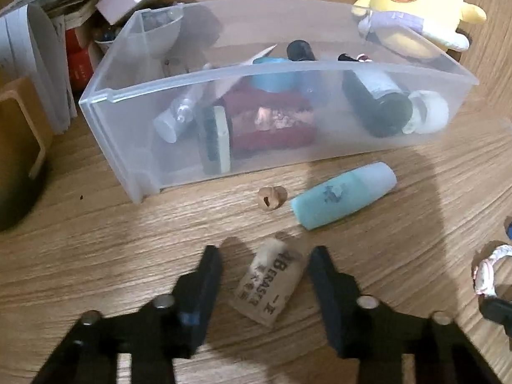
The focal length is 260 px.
Which is the shorter object by length in real life, the cardboard-sleeved eraser or the translucent plastic bin at pixel (200, 77)? -> the cardboard-sleeved eraser
The teal bottle: which way does the cardboard-sleeved eraser have to move to get there, right or left? -> right
Which horizontal direction in the frame leads the translucent plastic bin at pixel (200, 77) to the teal bottle? -> right
Toward the teal bottle: does the translucent plastic bin at pixel (200, 77) go closer to the camera or farther from the camera? -> farther
To reach the small wooden bead, which vertical direction in the picture must the cardboard-sleeved eraser travel? -> up
